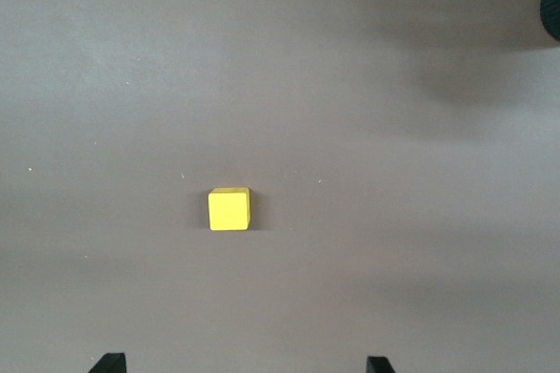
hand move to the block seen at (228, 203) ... 48 millimeters to the left, then 36 millimeters up, then 371 millimeters forward
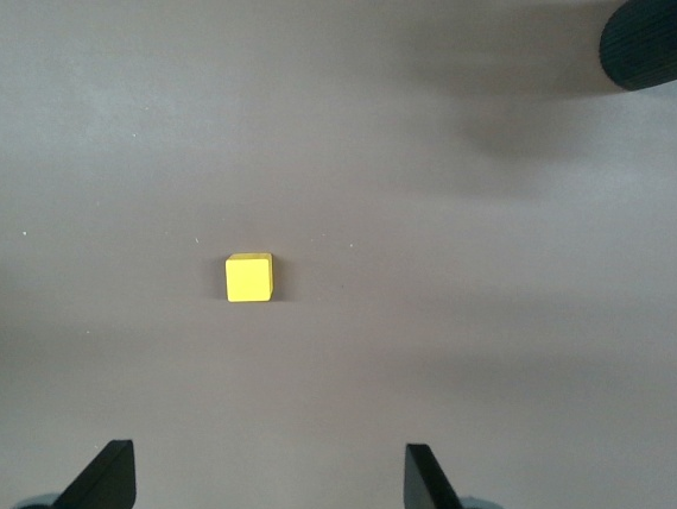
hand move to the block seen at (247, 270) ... 51 millimeters to the left, then 36 millimeters up, then 372 millimeters forward
